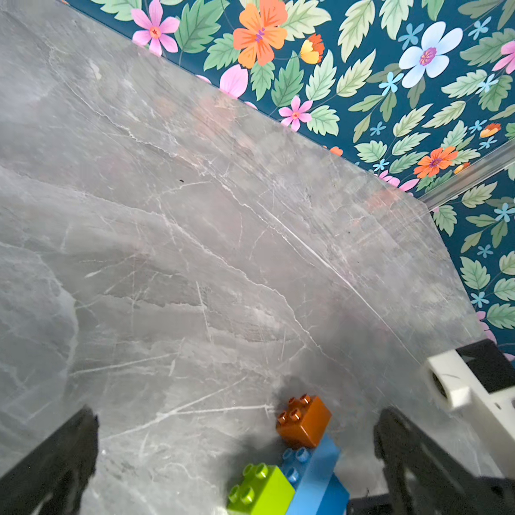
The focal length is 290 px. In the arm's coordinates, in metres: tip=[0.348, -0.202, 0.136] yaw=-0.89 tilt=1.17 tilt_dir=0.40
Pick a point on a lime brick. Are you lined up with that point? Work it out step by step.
Lime brick: pixel (259, 490)
Going straight down, the gripper lands at: (136, 447)
Gap right in the image ≈ 0.073 m
Gap up in the image ≈ -0.021 m
Image right, in the arm's axes = (cos(yaw), sin(yaw)) = (cos(-0.89), sin(-0.89)) = (0.629, -0.777)
Image up, in the arm's axes = (-sin(yaw), cos(yaw)) = (0.777, 0.629)
Move = gap right × image right + gap up × image up = 0.073 × (0.629, -0.777) + (-0.021) × (0.777, 0.629) = (0.030, -0.070) m
Goal = tip + move = (0.348, -0.202) + (0.030, -0.070) = (0.378, -0.272) m
Length of the move = √(0.030² + (-0.070)²) = 0.076 m
Lined up (within 0.02 m)? 0.076 ≥ 0.02, so no
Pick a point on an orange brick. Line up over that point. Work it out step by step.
Orange brick: pixel (304, 419)
Going straight down, the gripper lands at: (136, 447)
Gap right in the image ≈ 0.111 m
Gap up in the image ≈ 0.019 m
Image right, in the arm's axes = (cos(yaw), sin(yaw)) = (cos(-0.89), sin(-0.89)) = (0.629, -0.777)
Image up, in the arm's axes = (-sin(yaw), cos(yaw)) = (0.777, 0.629)
Move = gap right × image right + gap up × image up = 0.111 × (0.629, -0.777) + 0.019 × (0.777, 0.629) = (0.085, -0.074) m
Goal = tip + move = (0.348, -0.202) + (0.085, -0.074) = (0.433, -0.276) m
Length of the move = √(0.085² + (-0.074)²) = 0.113 m
Lined up before moving (within 0.02 m)? 0.113 ≥ 0.02, so no
